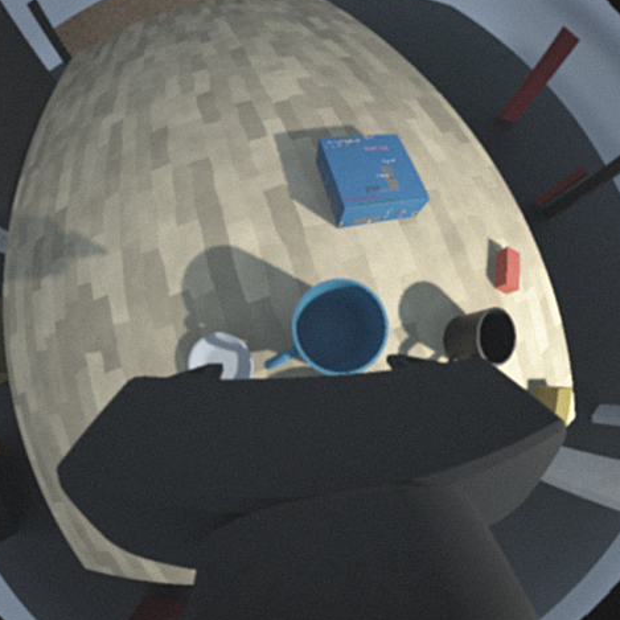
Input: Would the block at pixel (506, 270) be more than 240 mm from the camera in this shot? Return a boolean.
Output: true
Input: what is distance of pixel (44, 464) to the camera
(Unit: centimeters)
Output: 25 cm
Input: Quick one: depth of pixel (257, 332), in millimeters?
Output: 317 mm
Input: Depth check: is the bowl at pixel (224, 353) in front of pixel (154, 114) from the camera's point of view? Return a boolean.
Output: true
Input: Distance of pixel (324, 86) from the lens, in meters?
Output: 0.39 m
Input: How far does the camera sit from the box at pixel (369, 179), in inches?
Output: 12 in
